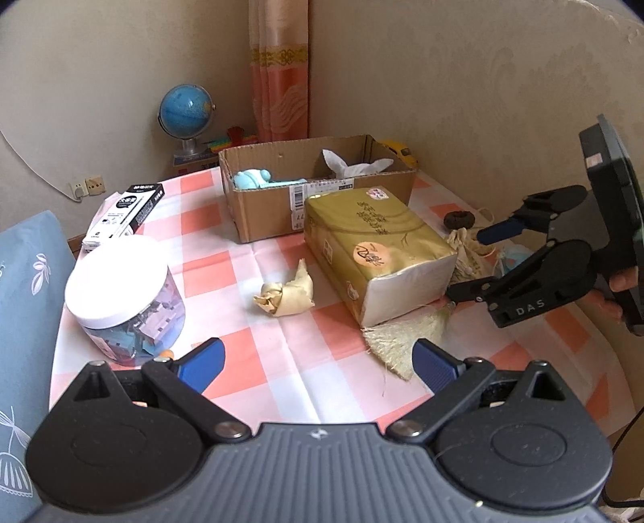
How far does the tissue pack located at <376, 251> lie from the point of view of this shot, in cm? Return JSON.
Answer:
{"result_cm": 24.3}
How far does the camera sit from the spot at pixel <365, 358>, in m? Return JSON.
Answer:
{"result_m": 0.240}
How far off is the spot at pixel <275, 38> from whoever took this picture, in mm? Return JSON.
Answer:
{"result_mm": 679}
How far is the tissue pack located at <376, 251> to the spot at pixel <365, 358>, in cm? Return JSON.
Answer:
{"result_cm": 8.9}
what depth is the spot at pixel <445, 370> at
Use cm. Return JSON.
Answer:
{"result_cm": 10.6}
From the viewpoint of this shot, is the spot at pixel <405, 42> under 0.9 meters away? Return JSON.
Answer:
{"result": true}
